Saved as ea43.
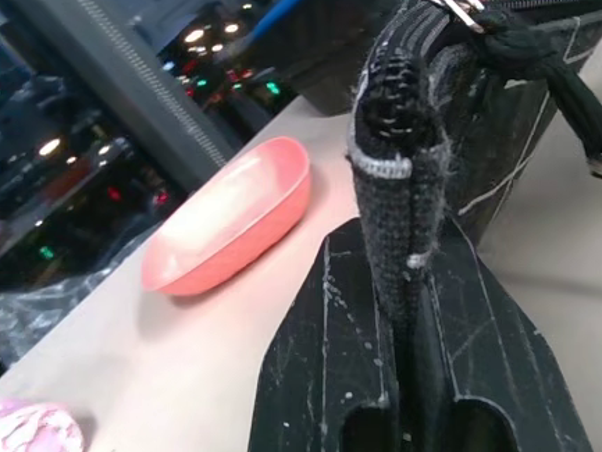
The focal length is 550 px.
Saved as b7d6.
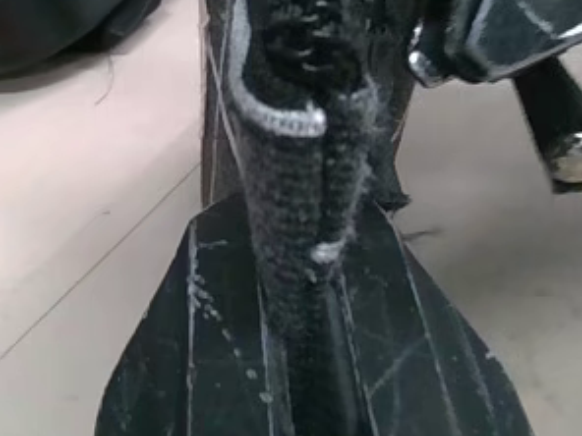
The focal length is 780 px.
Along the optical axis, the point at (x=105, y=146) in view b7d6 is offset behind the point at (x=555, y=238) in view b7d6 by 13.0 cm.
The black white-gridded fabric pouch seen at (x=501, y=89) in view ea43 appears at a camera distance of 9.8 cm.
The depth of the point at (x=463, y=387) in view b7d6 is 6.4 cm.
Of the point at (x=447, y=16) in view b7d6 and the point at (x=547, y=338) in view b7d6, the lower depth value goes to the point at (x=447, y=16) in view b7d6.
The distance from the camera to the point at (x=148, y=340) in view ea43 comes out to 42.1 cm.
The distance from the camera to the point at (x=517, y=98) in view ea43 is 10.3 cm.
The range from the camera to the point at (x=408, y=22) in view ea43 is 7.9 cm.
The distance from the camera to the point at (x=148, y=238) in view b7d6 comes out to 26.6 cm.
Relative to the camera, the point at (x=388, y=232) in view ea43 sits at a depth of 6.4 cm.
